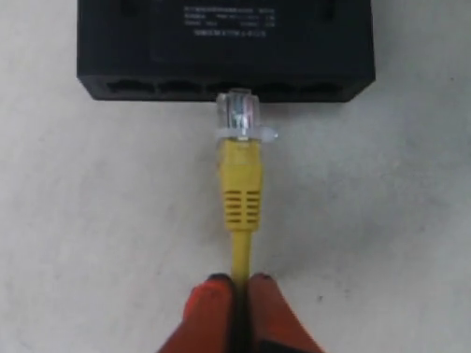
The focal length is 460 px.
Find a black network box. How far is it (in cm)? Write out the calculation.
Location: (292, 42)
Opposite edges: (78, 42), (372, 42)
Size in pixels = 372 − 78 = 294 px
Real size ≈ 7.8 cm
Depth = focal length × real size / size in pixels = 460 × 7.8 / 294 = 12.2 cm
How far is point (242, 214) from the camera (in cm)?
11.5
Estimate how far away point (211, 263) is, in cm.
14.2
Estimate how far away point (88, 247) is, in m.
0.139
